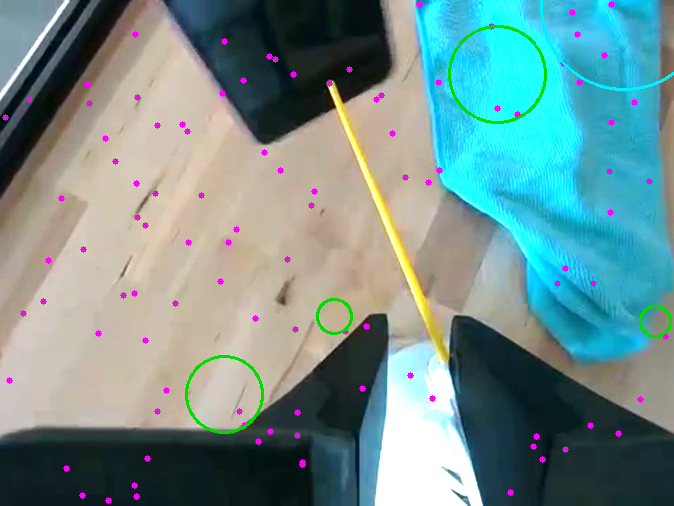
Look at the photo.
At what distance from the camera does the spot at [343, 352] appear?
The spot at [343, 352] sits about 0.084 m away.
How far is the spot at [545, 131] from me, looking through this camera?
It's roughly 0.268 m from the lens.
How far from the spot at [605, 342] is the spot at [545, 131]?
It comes to 0.130 m.
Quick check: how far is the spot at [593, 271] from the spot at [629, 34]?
~0.157 m
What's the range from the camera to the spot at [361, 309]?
0.273 m.
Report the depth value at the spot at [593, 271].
The spot at [593, 271] sits about 0.244 m away.
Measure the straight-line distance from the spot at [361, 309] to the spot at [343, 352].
About 0.190 m, straight-line.
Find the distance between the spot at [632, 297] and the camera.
Close to 0.242 m.
